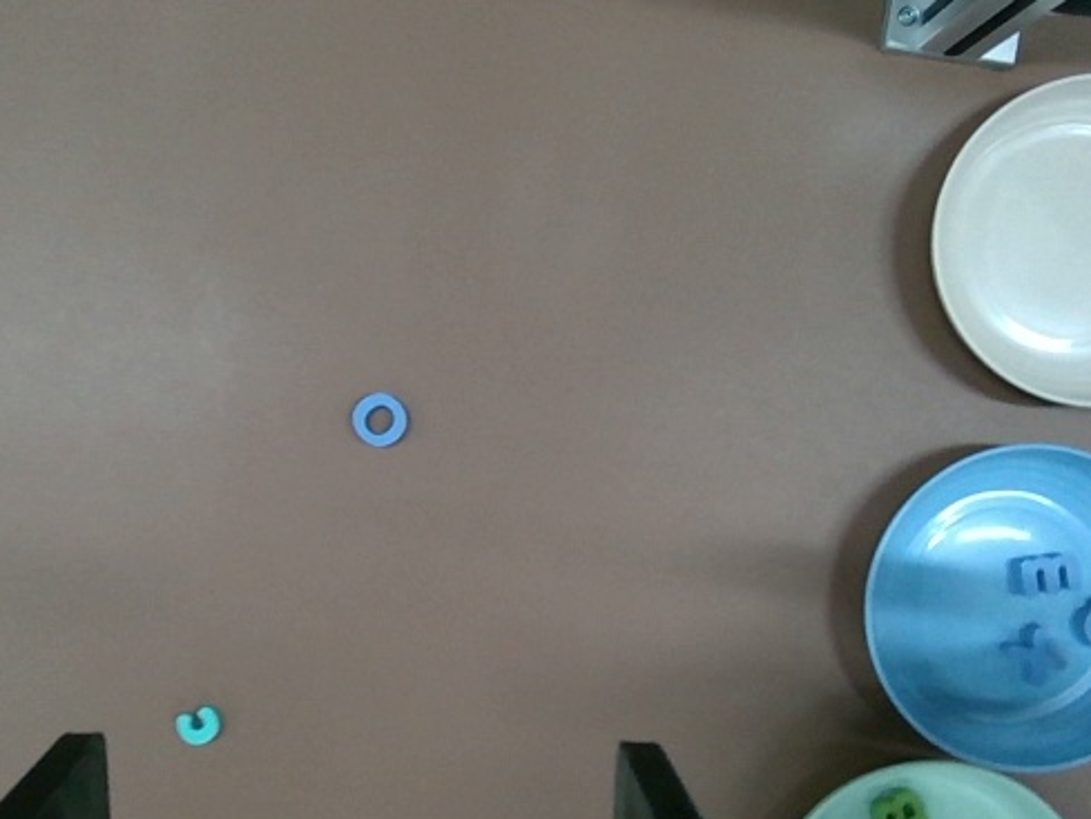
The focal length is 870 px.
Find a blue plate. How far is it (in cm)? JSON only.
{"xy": [998, 567], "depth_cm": 53.4}
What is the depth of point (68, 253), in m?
0.541
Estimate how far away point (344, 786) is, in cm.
54.2
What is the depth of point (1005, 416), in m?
0.535
